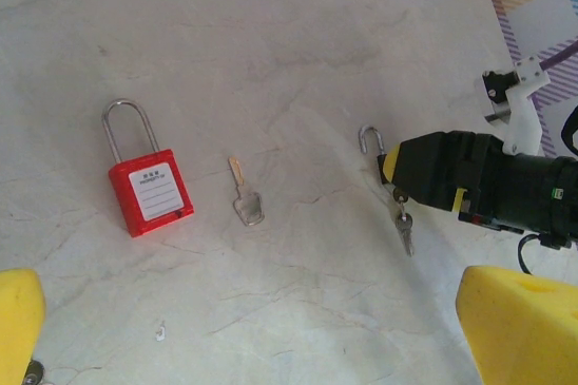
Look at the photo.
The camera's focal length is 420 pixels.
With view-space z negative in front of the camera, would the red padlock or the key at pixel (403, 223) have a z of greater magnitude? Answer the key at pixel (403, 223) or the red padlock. the key
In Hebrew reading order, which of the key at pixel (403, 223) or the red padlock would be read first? the key
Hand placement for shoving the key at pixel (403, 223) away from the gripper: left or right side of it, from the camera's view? left
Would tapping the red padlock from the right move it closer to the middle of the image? no
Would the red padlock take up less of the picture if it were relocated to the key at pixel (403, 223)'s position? yes
